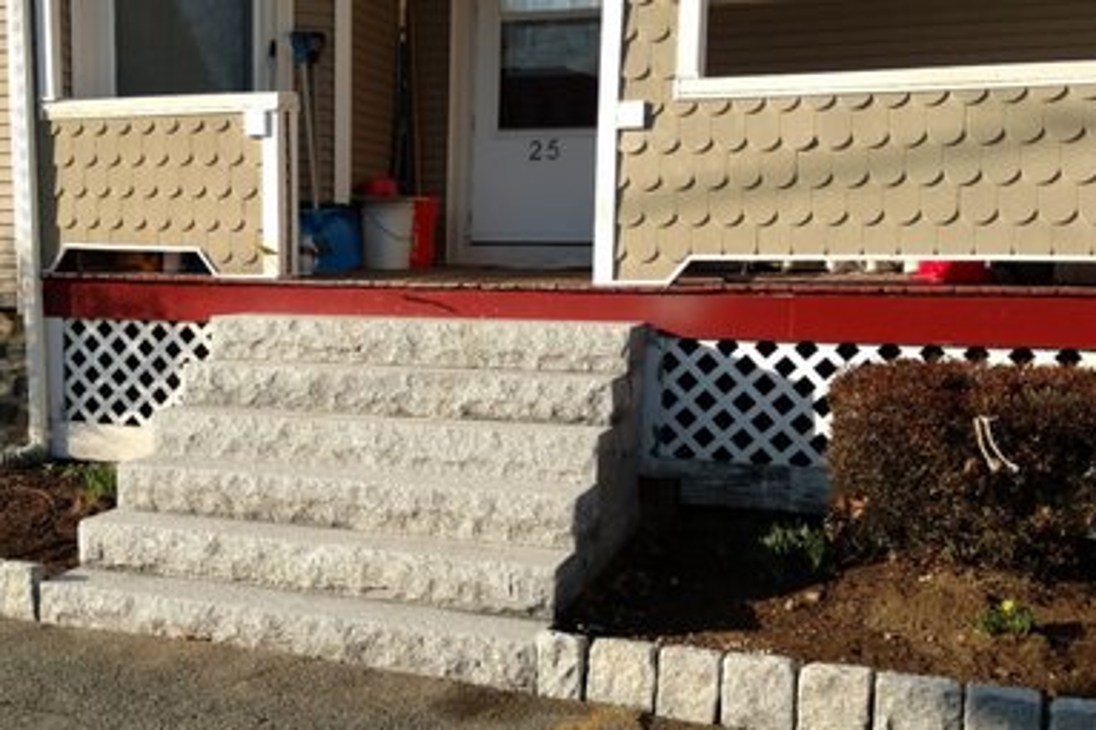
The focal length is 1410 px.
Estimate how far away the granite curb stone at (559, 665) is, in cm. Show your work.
Opposite edges: (563, 632), (563, 699)
Actual span ≈ 22.0 cm
Span in the image = 699 − 632 = 67 px
Depth = focal length × actual span / span in the image = 1410 × 22.0 / 67 = 463.0 cm
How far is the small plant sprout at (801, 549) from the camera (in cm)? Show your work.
Opposite edges: (762, 547), (832, 547)
Actual span ≈ 27.3 cm
Span in the image = 832 − 762 = 70 px
Depth = focal length × actual span / span in the image = 1410 × 27.3 / 70 = 549.9 cm
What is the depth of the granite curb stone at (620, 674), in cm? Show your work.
Opposite edges: (620, 638), (620, 706)
Actual span ≈ 21.7 cm
Span in the image = 706 − 638 = 68 px
Depth = focal length × actual span / span in the image = 1410 × 21.7 / 68 = 450.0 cm
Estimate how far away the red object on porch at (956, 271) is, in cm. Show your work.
Opposite edges: (912, 273), (990, 273)
Actual span ≈ 39.6 cm
Span in the image = 990 − 912 = 78 px
Depth = focal length × actual span / span in the image = 1410 × 39.6 / 78 = 715.8 cm
